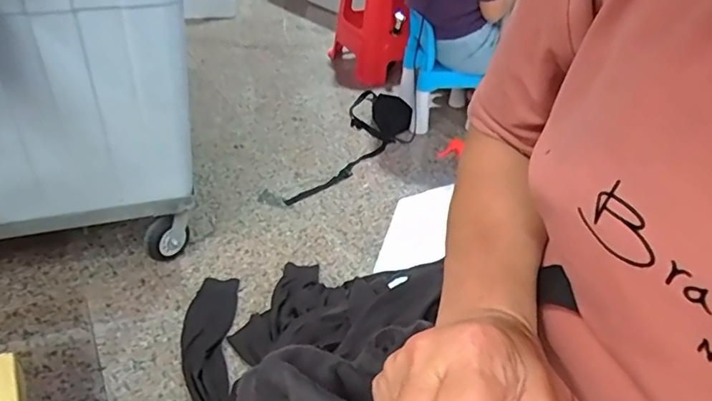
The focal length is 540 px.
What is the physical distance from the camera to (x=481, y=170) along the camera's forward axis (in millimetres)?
355

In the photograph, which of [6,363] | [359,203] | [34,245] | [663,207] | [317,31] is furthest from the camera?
[317,31]

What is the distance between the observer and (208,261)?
132.2 centimetres

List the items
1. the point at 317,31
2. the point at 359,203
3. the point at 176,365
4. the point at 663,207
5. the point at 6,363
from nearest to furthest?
the point at 663,207 < the point at 6,363 < the point at 176,365 < the point at 359,203 < the point at 317,31

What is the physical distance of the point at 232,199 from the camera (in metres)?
1.526

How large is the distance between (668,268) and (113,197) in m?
1.166

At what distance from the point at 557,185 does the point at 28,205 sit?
3.649 ft

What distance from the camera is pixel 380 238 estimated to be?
55.55 inches

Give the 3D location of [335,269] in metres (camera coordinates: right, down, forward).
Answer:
(-0.050, 0.168, 1.317)

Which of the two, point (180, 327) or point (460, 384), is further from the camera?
point (180, 327)

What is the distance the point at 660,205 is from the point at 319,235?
1247mm

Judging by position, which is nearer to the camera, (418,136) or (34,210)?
(34,210)

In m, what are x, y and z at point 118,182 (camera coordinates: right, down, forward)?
(-0.509, -0.039, 1.162)

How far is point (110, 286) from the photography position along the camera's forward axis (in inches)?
48.46

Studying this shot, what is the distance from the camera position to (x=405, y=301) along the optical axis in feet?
2.595

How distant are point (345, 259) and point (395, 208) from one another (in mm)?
246

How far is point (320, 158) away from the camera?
1.727 metres

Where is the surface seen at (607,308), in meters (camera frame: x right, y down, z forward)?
(0.100, 0.043, 0.216)

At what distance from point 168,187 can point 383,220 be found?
1.842ft

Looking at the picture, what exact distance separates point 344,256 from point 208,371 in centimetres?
44.5

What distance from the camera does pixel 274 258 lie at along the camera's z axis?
1.336 m

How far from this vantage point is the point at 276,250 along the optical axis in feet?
4.452

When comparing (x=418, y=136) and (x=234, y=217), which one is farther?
(x=418, y=136)
